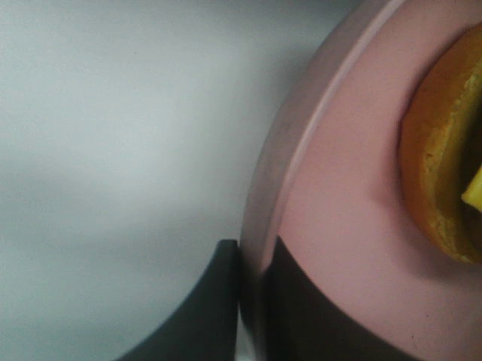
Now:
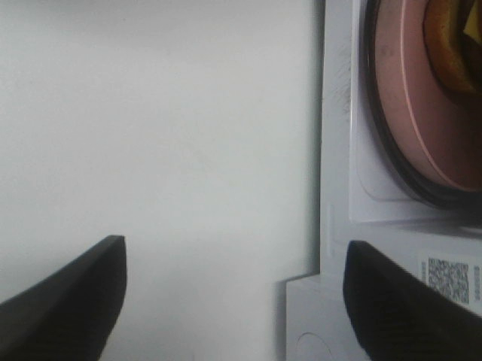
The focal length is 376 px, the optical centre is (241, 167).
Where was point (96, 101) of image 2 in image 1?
[53, 133]
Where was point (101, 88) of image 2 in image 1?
[66, 120]
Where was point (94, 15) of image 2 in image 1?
[95, 31]
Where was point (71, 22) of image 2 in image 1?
[61, 30]
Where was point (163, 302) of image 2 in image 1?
out of view
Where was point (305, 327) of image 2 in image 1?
out of view
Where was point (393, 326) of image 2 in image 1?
on the gripper
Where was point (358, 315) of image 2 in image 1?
on the gripper
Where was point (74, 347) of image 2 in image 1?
on the gripper
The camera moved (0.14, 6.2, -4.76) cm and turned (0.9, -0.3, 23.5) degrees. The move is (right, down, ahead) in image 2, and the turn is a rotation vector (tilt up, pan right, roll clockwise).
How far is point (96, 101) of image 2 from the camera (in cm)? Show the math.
Same point in image 1: (53, 133)
Lens distortion: small
Corrected for the turn = (53, 133) rotated by (-0.9, 0.3, -23.5) degrees = (59, 216)
Disparity in y = 216 - 101 = 115 px
Pixels from centre = 216 - 167 = 49 px
Depth = (focal length * move down - pixels from centre * move ahead) / disparity = (376 * 6.2 - 49 * (-4.76)) / 115 = (2331.2 - (-233.24)) / 115 = 2564.44 / 115 = 22.3 cm
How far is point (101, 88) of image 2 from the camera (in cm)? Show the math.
Same point in image 1: (66, 120)
Lens distortion: small
Corrected for the turn = (66, 120) rotated by (-0.9, 0.3, -23.5) degrees = (65, 199)
Disparity in y = 199 - 88 = 111 px
Pixels from centre = 199 - 167 = 32 px
Depth = (focal length * move down - pixels from centre * move ahead) / disparity = (376 * 6.2 - 32 * (-4.76)) / 111 = (2331.2 - (-152.32)) / 111 = 2483.52 / 111 = 22.4 cm
